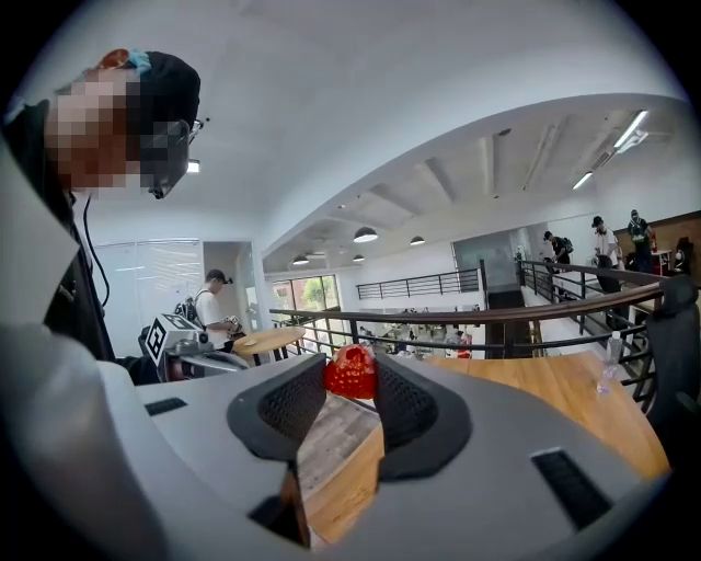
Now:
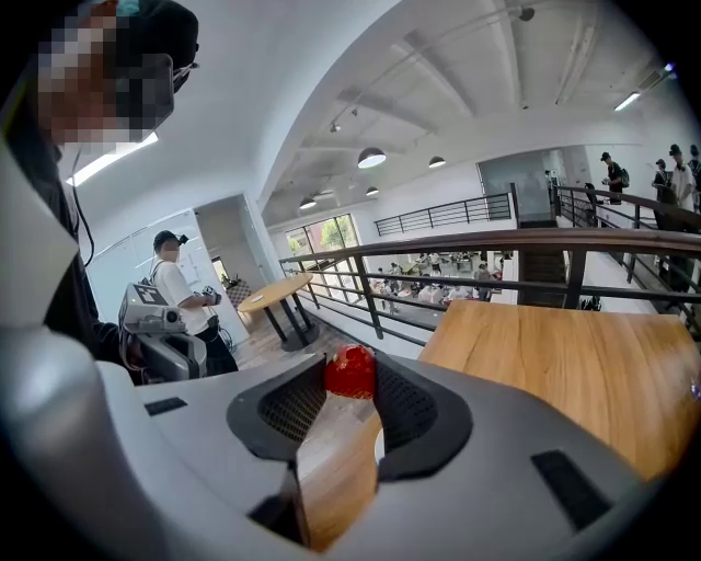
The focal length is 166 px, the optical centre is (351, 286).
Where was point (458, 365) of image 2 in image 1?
hidden
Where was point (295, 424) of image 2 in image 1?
on the gripper
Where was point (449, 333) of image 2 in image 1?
hidden
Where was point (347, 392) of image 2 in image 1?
on the gripper
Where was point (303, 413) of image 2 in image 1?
on the gripper
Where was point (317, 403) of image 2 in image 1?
on the gripper
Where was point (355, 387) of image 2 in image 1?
on the gripper
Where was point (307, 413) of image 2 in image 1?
on the gripper
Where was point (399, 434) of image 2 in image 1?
on the gripper
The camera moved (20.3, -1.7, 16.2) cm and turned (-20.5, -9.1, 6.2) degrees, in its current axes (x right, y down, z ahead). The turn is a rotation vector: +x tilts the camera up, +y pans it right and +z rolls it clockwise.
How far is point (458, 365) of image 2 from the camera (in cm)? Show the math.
Same point in image 1: hidden, so can't triangulate
Depth ≈ 38.9 cm
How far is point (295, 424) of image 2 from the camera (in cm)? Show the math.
Same point in image 1: it moves with the camera, so can't triangulate
Depth ≈ 7.5 cm
